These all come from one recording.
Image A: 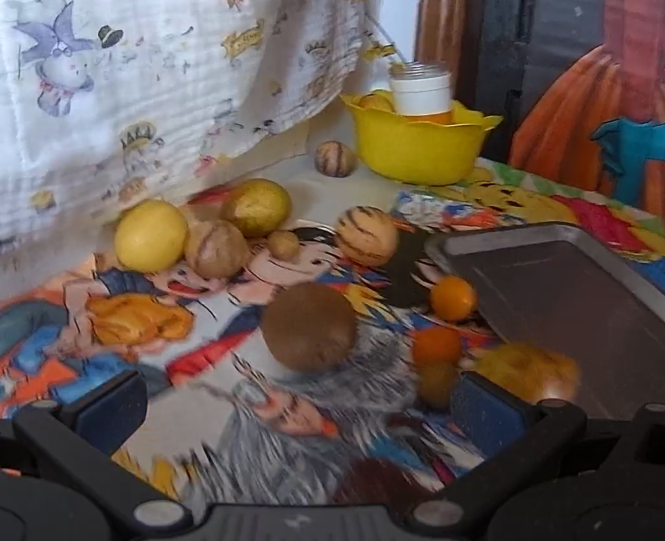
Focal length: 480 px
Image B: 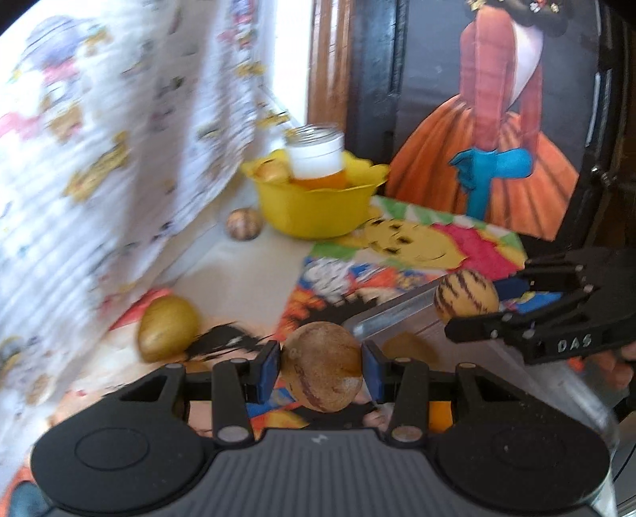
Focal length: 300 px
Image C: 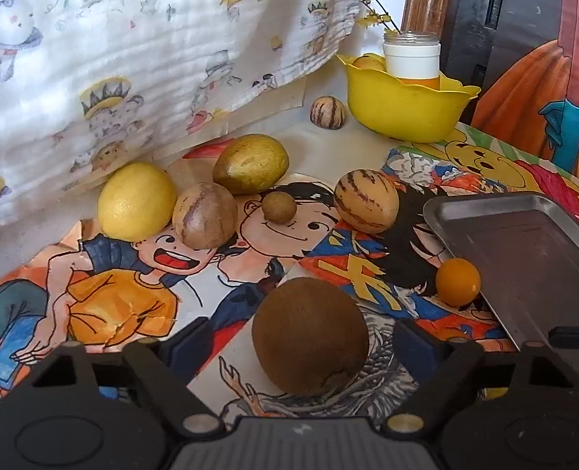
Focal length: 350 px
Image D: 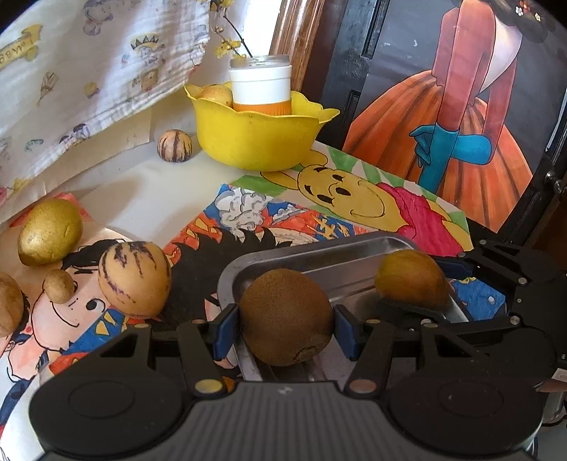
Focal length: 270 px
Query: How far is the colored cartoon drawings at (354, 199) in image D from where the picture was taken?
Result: It's 14.6 inches away.
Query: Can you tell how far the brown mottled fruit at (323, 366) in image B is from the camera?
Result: About 5.3 inches from the camera.
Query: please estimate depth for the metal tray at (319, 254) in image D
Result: 9.2 inches, roughly.
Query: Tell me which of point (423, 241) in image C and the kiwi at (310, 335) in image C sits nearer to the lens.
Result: The closer one is the kiwi at (310, 335) in image C.
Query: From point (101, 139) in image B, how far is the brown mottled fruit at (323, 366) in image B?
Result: I get 7.6 inches.
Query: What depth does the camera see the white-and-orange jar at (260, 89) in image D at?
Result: Close to 11.0 inches.
